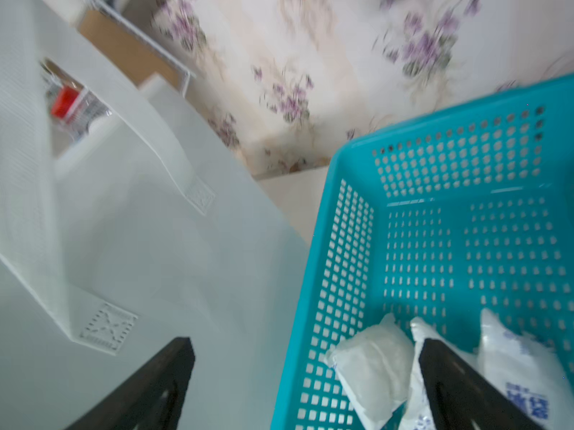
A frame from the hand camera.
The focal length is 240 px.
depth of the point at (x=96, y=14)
0.363 metres
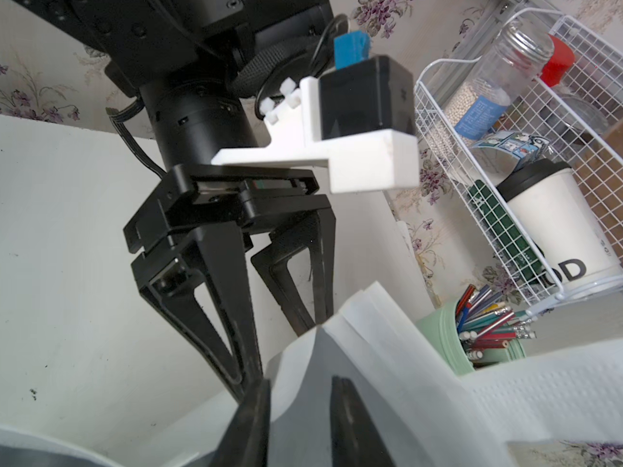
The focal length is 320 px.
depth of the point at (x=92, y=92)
0.453 metres
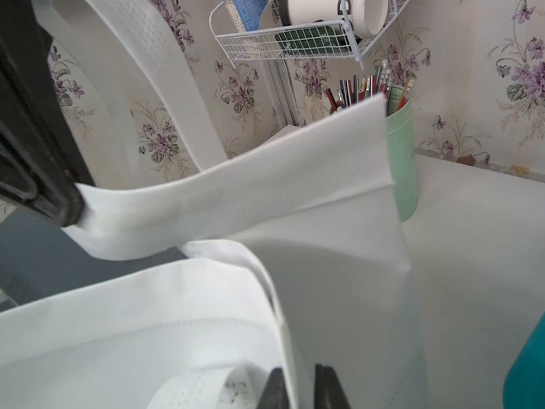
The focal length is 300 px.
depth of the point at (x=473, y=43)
0.418 metres
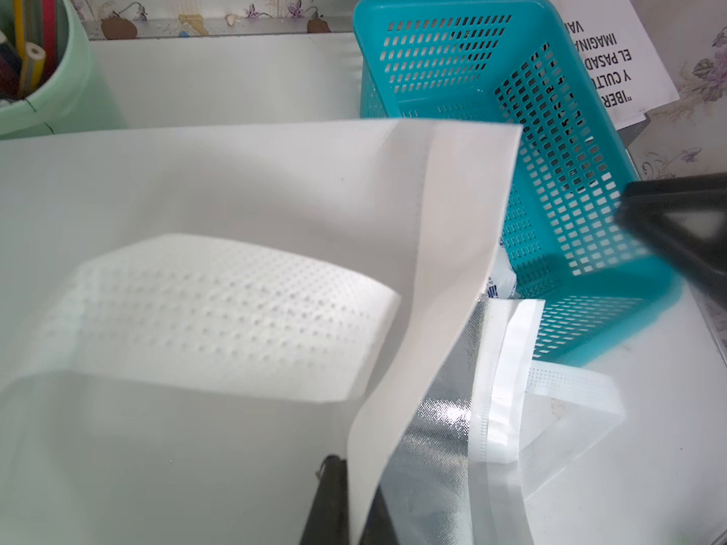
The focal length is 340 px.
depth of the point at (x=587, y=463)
0.403 metres
